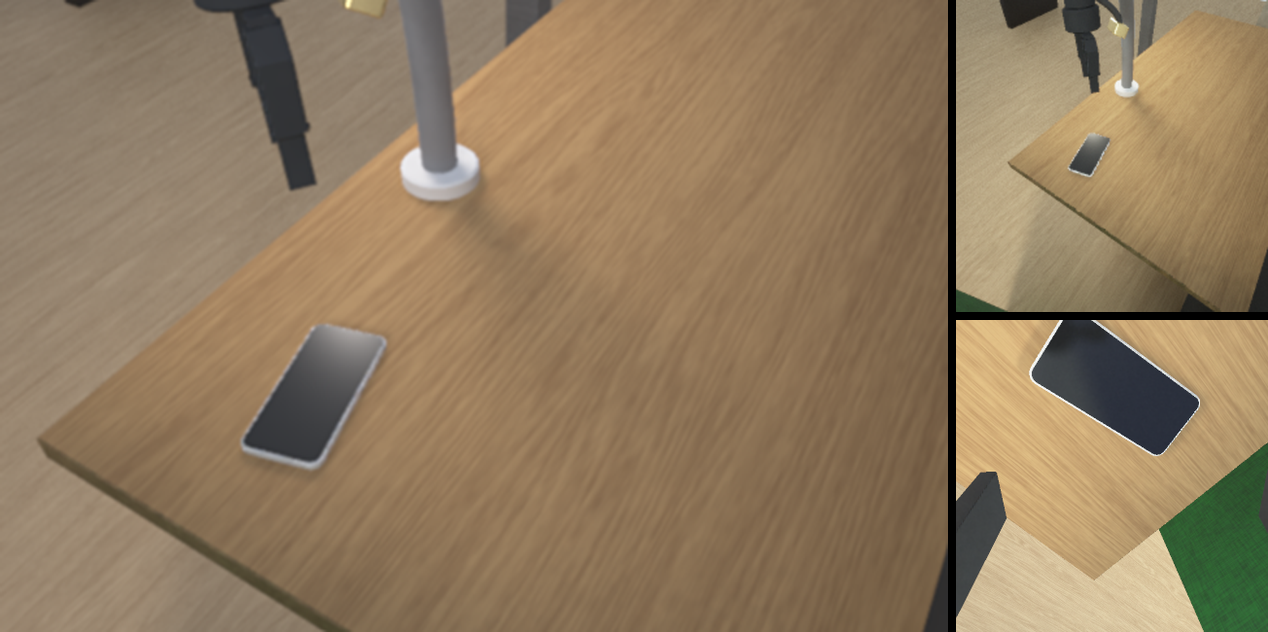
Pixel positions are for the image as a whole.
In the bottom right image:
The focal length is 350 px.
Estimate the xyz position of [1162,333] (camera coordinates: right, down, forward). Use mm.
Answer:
(47, -132, 311)

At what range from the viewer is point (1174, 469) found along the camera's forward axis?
1.264ft

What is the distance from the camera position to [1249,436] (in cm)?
37.9

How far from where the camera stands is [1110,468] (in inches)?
14.63

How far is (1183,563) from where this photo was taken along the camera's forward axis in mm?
830

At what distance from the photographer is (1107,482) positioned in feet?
1.246

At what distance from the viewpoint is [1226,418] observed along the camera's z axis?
14.33 inches

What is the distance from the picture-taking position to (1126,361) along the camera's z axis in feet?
1.021

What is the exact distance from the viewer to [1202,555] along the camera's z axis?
80.6cm

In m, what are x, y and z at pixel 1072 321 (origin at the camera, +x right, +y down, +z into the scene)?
(-0.034, -0.132, 0.288)

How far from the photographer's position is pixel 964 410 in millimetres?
320
